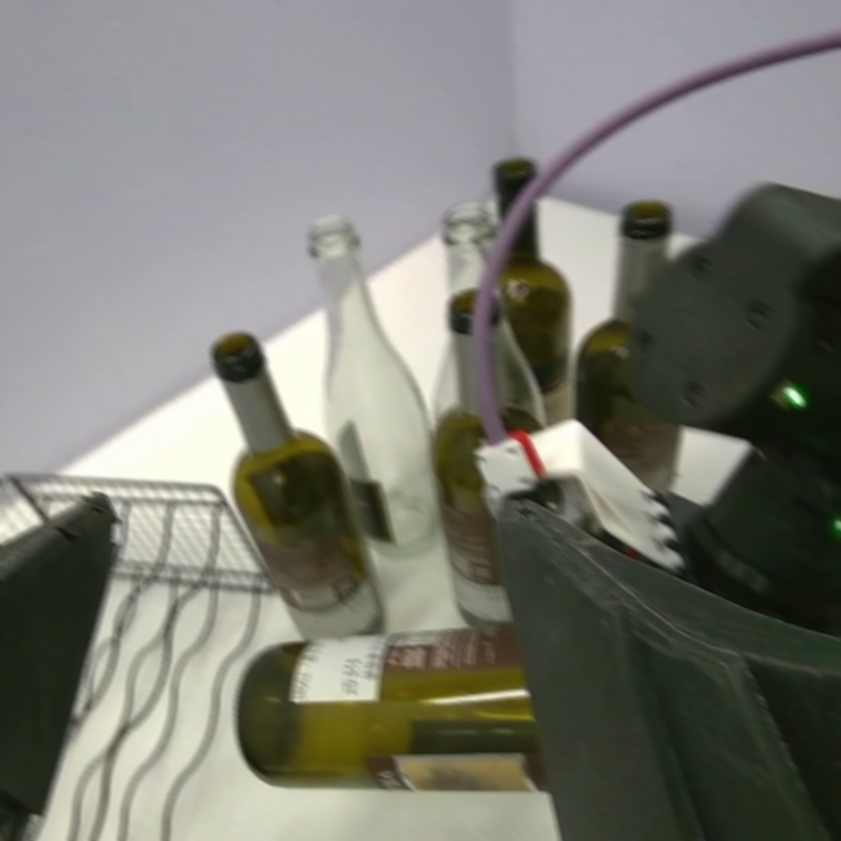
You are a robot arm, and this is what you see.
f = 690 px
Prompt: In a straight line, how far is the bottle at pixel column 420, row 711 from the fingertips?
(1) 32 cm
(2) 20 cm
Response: (2) 20 cm

